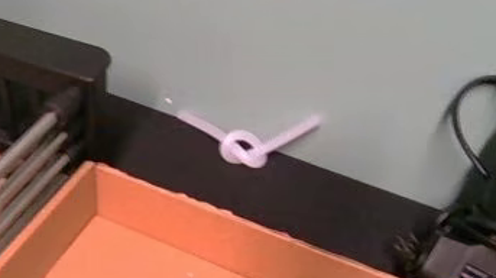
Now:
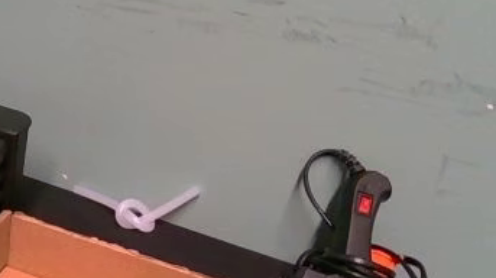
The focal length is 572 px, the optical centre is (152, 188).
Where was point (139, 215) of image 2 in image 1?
[248, 148]
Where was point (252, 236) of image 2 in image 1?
[383, 175]
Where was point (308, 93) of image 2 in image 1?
[466, 3]
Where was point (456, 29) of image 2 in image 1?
out of view
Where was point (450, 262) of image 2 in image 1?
out of view
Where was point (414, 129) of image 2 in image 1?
out of view
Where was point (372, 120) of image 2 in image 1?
out of view
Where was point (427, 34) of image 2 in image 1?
out of view
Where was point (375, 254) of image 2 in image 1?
out of view
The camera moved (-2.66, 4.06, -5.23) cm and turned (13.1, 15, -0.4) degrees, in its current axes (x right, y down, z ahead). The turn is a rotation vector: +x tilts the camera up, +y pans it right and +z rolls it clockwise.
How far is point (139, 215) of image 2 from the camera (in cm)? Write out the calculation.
Match in image 1: (248, 148)
Lens distortion: small
Corrected for the turn = (248, 148) rotated by (-13.1, -15, 0.4) degrees = (97, 280)
Disparity in y = 280 − 215 = 65 px
Pixels from centre = 280 − 188 = 92 px
Depth = (focal length × move down − pixels from centre × move ahead) / disparity = (572 × 4.06 − 92 × (-5.23)) / 65 = (2322.32 − (-481.16)) / 65 = 2803.48 / 65 = 43.1 cm
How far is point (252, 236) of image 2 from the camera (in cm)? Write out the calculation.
Match in image 1: (383, 175)
Lens distortion: small
Corrected for the turn = (383, 175) rotated by (-13.1, -15, 0.4) degrees = (224, 306)
Disparity in y = 306 − 236 = 70 px
Pixels from centre = 306 − 188 = 118 px
Depth = (focal length × move down − pixels from centre × move ahead) / disparity = (572 × 4.06 − 118 × (-5.23)) / 70 = (2322.32 − (-617.14)) / 70 = 2939.46 / 70 = 42.0 cm
